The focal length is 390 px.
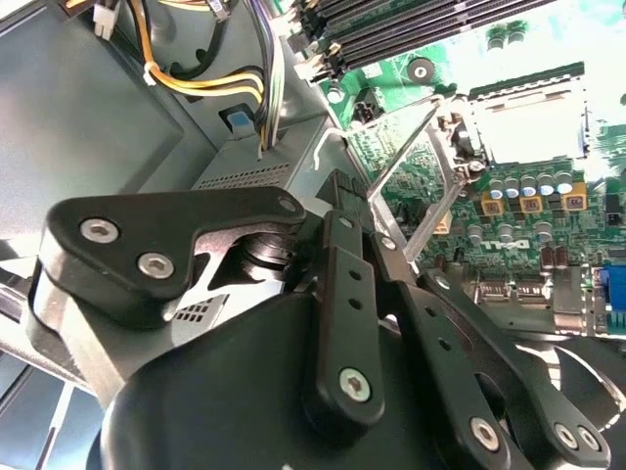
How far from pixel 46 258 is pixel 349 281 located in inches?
2.42

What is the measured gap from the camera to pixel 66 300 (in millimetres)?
73

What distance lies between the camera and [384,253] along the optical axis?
0.405ft

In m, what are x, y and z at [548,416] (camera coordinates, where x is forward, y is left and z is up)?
(0.084, -0.052, -0.041)

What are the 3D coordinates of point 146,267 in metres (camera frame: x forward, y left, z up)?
(0.073, 0.032, -0.007)

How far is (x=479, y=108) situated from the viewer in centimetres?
16.7

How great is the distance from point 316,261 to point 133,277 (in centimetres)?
4.9

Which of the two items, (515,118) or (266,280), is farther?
(515,118)

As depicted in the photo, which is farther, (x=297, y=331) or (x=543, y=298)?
(x=543, y=298)

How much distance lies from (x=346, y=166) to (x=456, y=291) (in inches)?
4.92

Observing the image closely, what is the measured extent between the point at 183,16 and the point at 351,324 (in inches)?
7.68

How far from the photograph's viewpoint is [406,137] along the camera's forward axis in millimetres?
198

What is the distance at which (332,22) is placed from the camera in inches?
6.24

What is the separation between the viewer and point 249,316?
0.255 ft

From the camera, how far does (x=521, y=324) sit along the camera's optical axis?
0.245 meters

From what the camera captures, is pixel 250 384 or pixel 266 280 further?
pixel 266 280

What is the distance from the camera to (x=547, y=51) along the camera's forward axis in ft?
0.475

